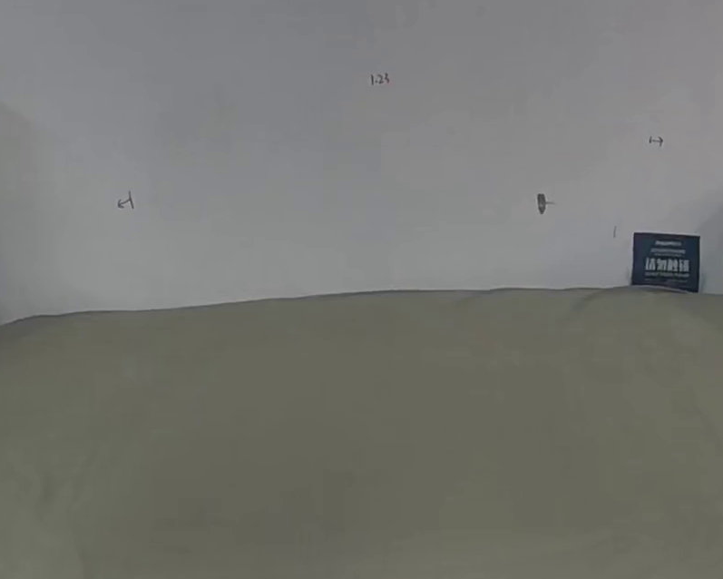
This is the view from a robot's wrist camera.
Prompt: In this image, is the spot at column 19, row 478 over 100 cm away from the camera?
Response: No

